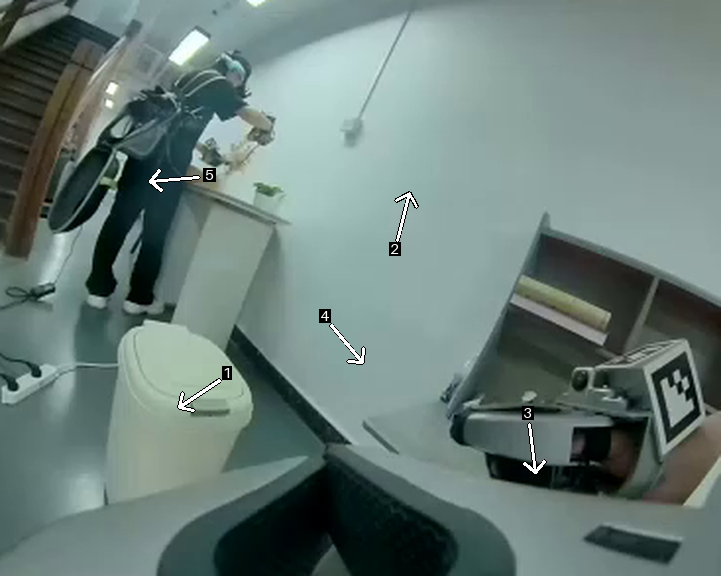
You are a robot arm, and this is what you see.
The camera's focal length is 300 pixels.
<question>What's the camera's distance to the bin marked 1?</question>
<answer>About 34.9 cm.</answer>
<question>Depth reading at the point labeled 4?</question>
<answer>About 110.7 cm.</answer>
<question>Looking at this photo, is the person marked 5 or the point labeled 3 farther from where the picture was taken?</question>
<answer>The person marked 5.</answer>
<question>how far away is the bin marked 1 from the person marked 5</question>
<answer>About 127.4 cm.</answer>
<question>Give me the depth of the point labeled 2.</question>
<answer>About 114.9 cm.</answer>
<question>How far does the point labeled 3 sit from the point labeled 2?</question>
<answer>About 107.6 cm.</answer>
